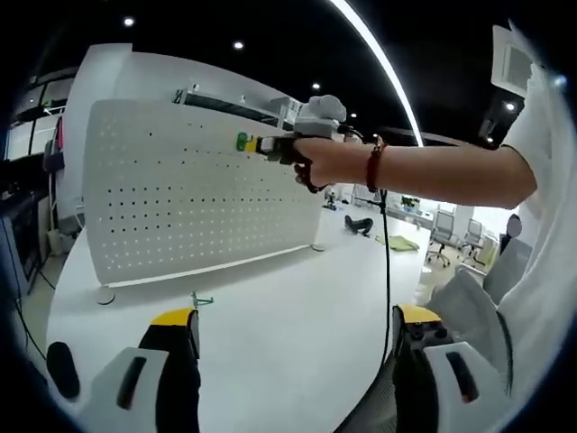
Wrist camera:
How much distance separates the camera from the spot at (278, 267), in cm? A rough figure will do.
Maybe 53 cm.
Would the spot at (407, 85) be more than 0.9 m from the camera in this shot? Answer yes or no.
Yes
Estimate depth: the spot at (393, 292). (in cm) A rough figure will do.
I'd say 47 cm.
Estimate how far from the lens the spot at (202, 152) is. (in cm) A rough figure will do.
The camera is 34 cm from the spot at (202, 152).
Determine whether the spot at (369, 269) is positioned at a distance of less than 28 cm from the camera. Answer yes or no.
No
